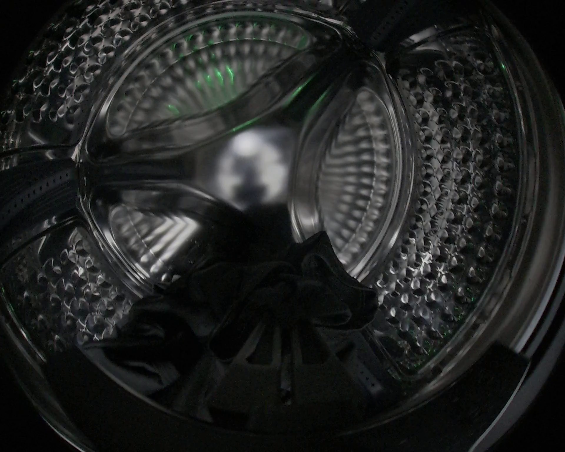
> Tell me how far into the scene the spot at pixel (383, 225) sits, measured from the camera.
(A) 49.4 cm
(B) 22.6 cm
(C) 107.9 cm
(B)
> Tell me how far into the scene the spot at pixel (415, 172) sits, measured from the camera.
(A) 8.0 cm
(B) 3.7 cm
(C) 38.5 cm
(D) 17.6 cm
(D)
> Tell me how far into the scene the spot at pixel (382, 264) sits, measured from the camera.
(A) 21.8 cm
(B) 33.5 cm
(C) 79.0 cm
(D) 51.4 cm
(A)
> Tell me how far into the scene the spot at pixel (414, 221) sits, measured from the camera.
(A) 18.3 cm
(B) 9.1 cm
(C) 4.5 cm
(A)
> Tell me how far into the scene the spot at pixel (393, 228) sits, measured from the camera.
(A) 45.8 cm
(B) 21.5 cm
(B)
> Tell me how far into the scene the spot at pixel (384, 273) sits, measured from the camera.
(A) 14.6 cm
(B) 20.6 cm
(B)
